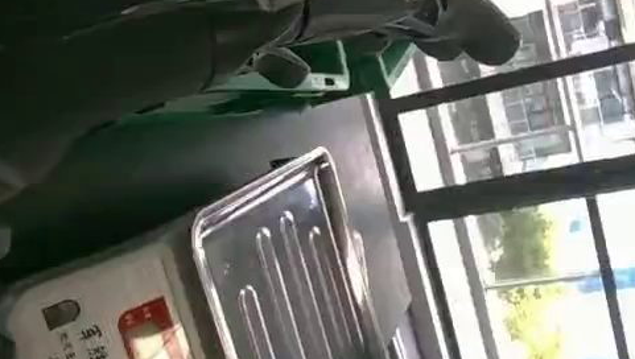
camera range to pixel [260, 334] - 437mm
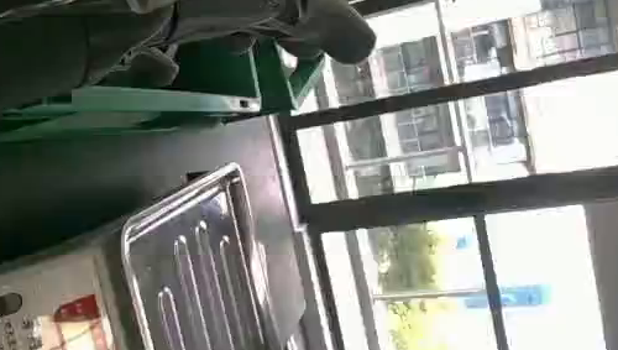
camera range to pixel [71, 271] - 342mm
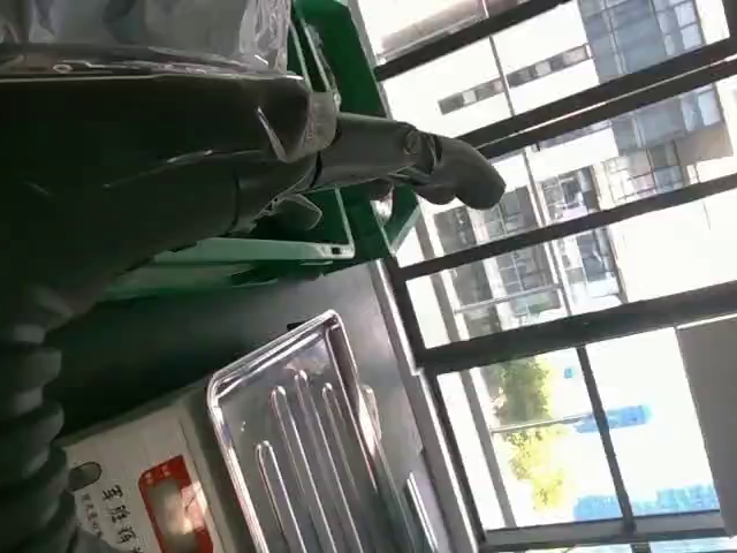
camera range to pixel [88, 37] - 274mm
